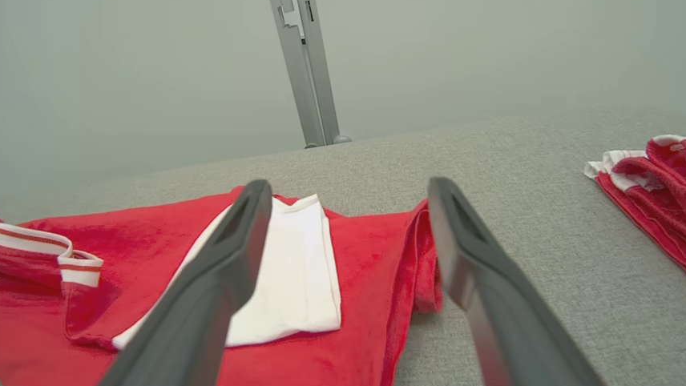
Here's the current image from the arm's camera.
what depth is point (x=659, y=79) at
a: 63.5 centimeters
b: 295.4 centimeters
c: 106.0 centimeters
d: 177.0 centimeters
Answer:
a
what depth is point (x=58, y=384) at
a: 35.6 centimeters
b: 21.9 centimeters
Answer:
b
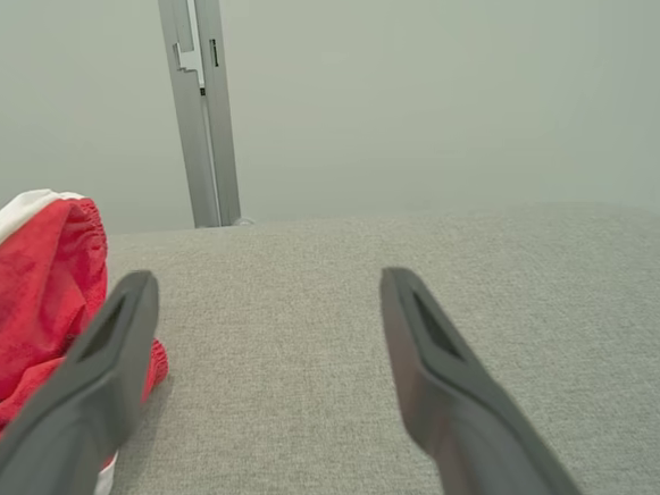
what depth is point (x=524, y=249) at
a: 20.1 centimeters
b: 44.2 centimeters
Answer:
b
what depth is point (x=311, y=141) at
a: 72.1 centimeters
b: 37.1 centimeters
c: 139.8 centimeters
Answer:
a
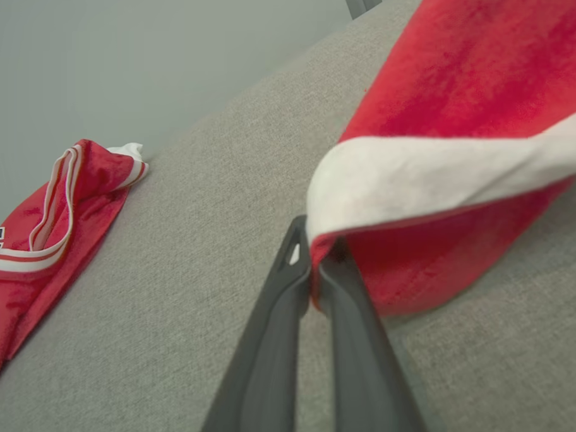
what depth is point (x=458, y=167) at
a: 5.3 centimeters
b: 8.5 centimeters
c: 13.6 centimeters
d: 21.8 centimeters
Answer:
b
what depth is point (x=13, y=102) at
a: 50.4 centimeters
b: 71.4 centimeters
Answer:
a
